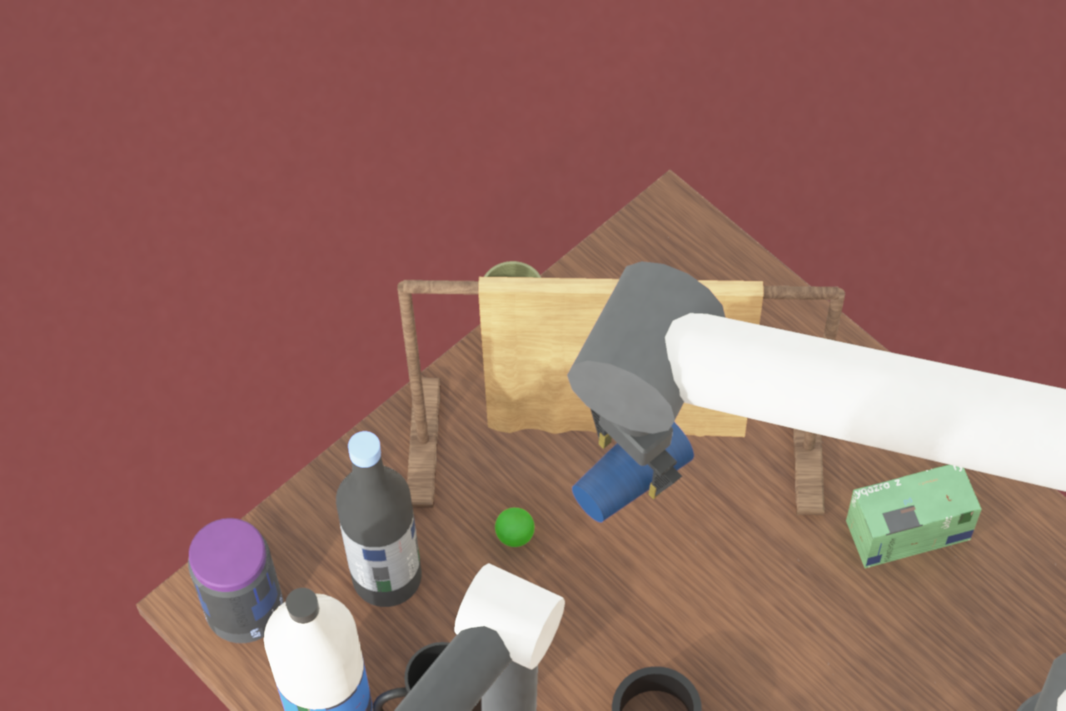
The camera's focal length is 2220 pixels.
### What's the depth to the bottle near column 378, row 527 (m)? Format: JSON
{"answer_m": 2.22}

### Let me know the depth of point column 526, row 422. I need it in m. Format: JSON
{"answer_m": 2.40}

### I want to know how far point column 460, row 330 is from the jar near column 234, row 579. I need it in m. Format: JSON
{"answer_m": 1.34}

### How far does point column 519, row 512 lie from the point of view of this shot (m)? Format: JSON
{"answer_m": 2.39}

